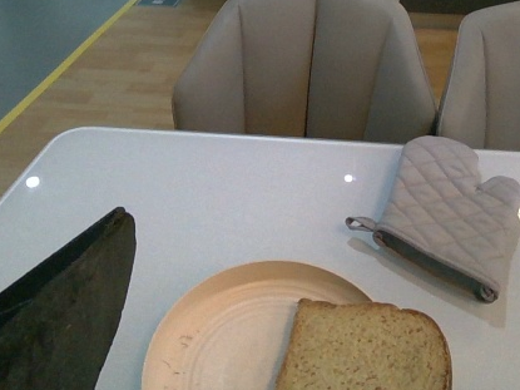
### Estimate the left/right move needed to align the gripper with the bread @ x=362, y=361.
Just about 0.049 m right.

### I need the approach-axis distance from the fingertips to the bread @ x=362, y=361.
I'd say 0.181 m.

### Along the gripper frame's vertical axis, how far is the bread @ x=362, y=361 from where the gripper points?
Move 0.308 m down.

